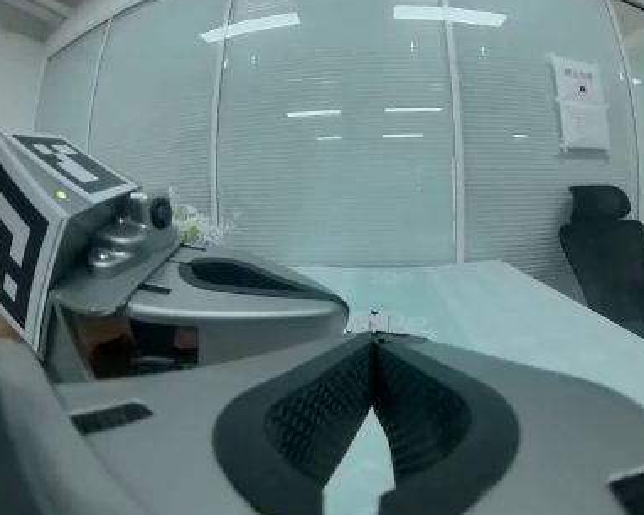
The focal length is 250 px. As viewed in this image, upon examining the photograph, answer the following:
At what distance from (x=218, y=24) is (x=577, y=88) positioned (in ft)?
6.146

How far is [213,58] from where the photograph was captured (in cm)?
100.8

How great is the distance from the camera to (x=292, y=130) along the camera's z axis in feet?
3.293

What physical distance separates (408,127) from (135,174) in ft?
4.763

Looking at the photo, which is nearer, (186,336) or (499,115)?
(186,336)

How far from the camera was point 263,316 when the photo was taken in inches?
4.54

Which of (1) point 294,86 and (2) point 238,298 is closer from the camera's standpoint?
(2) point 238,298

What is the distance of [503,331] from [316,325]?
0.540m

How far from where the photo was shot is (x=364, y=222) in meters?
1.026

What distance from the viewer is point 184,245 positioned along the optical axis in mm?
166

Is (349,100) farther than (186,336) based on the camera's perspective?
Yes

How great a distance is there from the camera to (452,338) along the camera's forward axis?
494 mm

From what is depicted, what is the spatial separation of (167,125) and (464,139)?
4.773 ft

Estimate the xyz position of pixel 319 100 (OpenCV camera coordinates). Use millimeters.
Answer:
(-31, -656, 947)

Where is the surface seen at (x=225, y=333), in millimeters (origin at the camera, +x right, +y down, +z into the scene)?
(-42, 33, 110)

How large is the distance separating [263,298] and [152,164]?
1.479m

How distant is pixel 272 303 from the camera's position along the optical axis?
0.126 meters

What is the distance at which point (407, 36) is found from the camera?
788 millimetres

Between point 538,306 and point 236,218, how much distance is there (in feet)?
3.864

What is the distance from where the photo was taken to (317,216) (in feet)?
3.497

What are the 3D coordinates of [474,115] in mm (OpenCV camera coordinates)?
(632, -579, 823)
